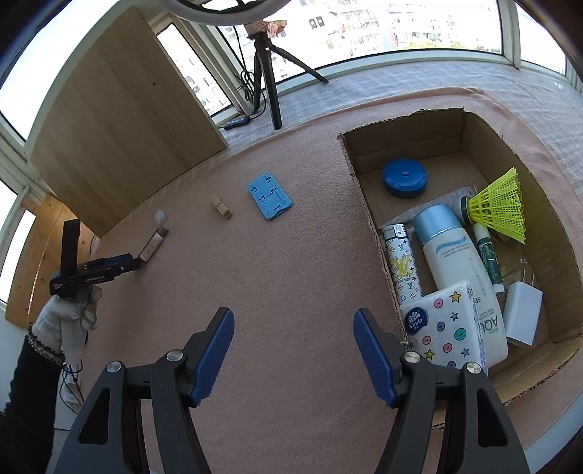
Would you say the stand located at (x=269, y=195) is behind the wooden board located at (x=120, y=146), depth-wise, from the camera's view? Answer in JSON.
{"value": false}
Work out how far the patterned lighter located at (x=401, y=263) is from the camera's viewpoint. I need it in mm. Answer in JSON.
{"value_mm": 173}
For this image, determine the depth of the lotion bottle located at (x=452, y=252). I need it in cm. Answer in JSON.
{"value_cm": 14.0}
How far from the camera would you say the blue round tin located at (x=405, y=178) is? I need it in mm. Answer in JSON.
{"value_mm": 198}
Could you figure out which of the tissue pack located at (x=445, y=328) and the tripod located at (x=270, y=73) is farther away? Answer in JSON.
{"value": "tripod"}
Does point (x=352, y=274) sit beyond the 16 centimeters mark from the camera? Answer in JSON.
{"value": true}
